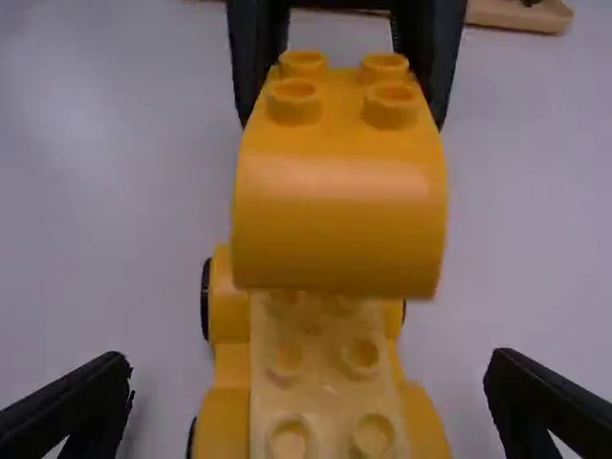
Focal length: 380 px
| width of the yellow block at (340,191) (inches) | 1.2 |
